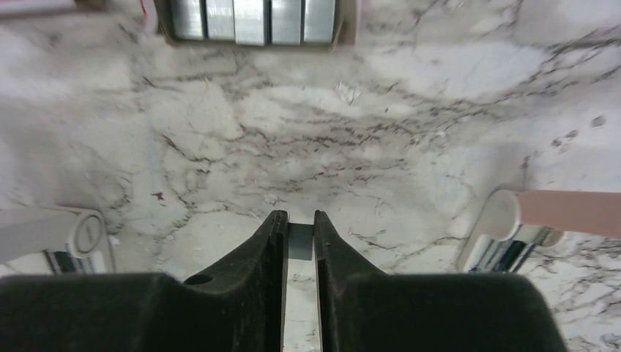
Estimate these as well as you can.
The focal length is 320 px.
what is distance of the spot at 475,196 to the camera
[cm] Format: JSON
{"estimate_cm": 17.0}

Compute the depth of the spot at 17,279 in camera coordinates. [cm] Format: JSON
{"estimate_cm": 3.4}

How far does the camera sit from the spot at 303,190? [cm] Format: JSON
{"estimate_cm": 17.1}

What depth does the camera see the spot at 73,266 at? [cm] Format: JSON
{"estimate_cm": 17.6}

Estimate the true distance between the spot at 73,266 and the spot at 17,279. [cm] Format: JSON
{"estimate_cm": 17.9}

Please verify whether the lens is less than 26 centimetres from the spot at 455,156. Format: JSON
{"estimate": true}

